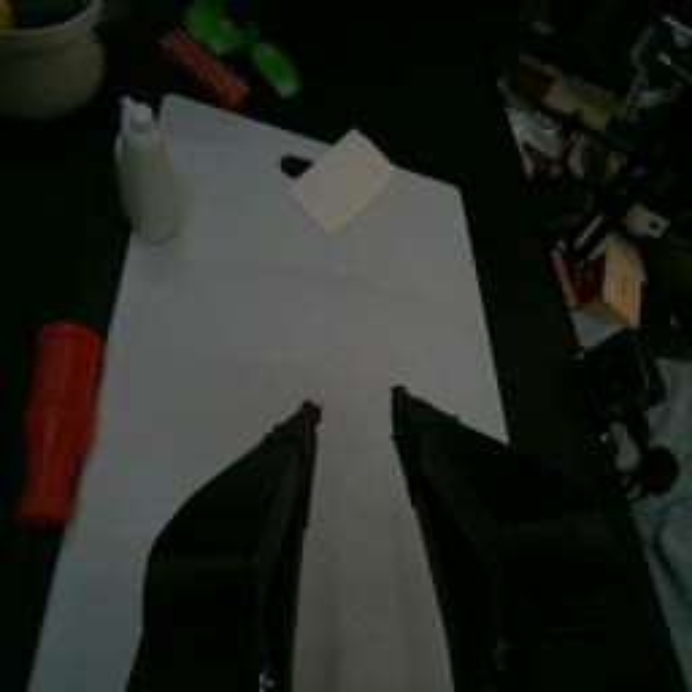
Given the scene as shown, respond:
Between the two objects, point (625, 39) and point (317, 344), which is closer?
point (317, 344)

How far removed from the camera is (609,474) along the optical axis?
31.9 cm

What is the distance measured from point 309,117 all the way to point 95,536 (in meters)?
0.28

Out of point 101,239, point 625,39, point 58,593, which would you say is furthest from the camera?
point 625,39

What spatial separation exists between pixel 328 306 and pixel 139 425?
0.425ft

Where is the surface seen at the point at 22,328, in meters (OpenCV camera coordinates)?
(-0.172, -0.008, 0.222)

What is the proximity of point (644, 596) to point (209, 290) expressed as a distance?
330 mm

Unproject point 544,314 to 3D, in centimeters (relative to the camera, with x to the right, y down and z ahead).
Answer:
(16.9, -2.2, 36.2)

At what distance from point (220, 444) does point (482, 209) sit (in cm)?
28.3

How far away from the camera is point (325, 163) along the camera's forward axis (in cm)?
34.2

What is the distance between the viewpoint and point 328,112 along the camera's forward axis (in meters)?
0.37

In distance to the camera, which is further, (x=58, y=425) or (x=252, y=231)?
(x=252, y=231)

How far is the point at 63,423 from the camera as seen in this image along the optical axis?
0.625 feet

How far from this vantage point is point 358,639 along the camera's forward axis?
0.22 m

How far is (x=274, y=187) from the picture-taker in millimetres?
316

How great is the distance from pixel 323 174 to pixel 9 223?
0.674 feet

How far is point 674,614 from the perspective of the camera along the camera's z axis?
30.3 centimetres

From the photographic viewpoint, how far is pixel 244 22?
376mm

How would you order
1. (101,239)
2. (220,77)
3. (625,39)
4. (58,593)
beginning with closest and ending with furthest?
(58,593) < (101,239) < (220,77) < (625,39)

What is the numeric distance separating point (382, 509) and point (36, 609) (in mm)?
170

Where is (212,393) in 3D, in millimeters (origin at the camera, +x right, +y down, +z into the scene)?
(-77, 19, 243)

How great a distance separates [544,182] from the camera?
0.75 m

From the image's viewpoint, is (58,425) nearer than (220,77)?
Yes
